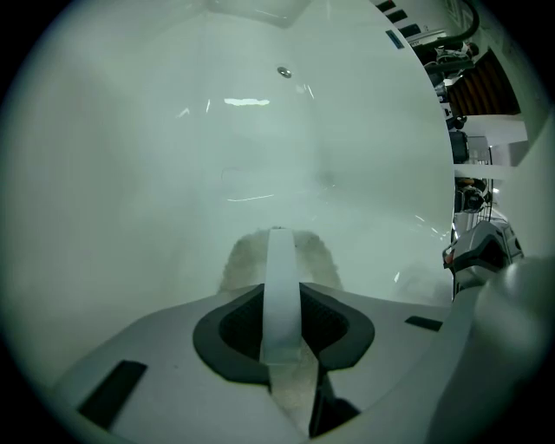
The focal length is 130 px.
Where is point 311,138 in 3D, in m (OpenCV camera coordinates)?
(0.124, -0.305, 0.428)

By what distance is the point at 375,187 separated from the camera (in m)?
0.379

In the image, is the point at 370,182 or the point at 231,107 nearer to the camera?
the point at 231,107

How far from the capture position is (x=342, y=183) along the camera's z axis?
434 mm

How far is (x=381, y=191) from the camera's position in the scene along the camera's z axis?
369 mm

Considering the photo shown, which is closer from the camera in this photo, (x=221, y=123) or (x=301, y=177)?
(x=221, y=123)

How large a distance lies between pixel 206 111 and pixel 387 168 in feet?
1.833

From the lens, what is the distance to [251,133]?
0.331m

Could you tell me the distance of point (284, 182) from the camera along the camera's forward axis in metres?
0.387

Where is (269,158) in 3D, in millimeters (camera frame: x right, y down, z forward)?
(-26, -187, 366)

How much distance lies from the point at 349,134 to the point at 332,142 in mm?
69

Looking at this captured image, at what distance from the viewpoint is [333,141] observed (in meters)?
0.423

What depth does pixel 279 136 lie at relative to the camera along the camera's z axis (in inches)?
14.74

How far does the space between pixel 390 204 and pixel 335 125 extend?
34.6 cm

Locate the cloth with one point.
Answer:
(246, 259)

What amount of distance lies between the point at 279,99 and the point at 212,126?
0.261m

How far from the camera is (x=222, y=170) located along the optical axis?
307 millimetres
